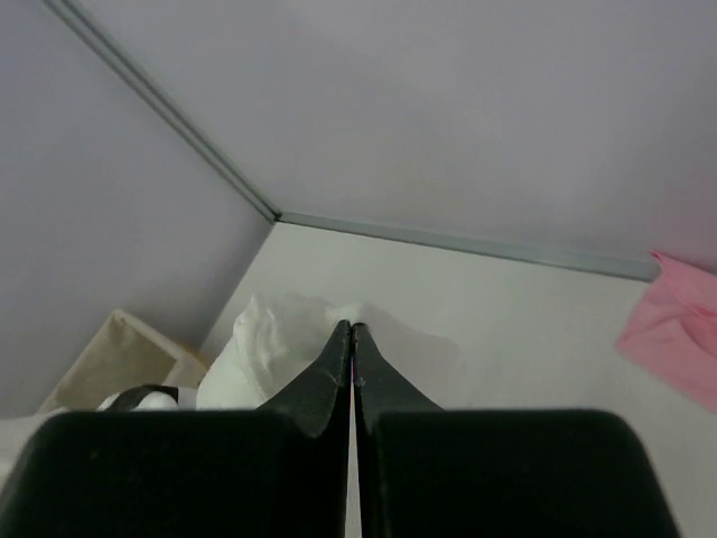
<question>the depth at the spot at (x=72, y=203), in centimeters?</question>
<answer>That's 69.7 cm.</answer>
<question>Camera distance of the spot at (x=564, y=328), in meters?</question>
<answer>Approximately 0.568 m.</answer>
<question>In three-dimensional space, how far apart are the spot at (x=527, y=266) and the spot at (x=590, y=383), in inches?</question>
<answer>I'd say 7.5 in.</answer>
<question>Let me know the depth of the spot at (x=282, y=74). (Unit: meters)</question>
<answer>Estimated at 0.573 m.</answer>
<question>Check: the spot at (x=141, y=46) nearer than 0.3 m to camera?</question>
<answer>no</answer>
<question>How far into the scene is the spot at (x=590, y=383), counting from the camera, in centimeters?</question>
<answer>I'd say 51.8 cm.</answer>
